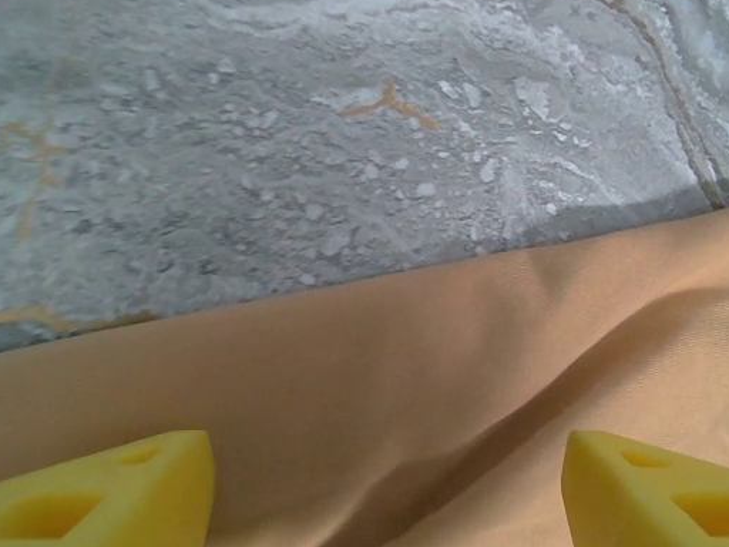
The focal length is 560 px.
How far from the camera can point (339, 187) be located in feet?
0.367

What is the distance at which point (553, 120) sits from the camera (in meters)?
0.126

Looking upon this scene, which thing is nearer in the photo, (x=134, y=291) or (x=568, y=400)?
(x=134, y=291)

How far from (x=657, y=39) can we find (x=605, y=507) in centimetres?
11.4

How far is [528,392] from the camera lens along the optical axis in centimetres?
12.2

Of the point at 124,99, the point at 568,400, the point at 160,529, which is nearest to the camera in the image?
the point at 160,529

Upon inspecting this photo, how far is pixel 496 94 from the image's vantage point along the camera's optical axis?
0.122m

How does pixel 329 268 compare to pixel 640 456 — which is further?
pixel 329 268

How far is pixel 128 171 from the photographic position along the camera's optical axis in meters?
0.101

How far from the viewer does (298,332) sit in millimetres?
108

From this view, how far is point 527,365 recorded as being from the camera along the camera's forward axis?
0.121 meters

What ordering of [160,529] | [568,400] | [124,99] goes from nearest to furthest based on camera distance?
[160,529], [124,99], [568,400]

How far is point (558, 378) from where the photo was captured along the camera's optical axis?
124mm

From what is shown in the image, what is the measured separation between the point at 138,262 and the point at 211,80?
3.6cm

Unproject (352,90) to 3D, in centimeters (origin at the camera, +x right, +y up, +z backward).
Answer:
(-0.2, 3.7, -11.2)

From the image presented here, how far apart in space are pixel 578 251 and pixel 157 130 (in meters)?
0.093

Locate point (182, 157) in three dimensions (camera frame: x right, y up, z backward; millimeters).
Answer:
(-33, 21, -103)

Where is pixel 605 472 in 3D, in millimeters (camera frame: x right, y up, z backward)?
(34, -28, -77)

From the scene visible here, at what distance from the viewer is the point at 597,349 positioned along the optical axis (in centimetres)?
12.7

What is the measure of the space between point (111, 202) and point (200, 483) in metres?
0.051

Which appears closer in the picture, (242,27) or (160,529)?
(160,529)
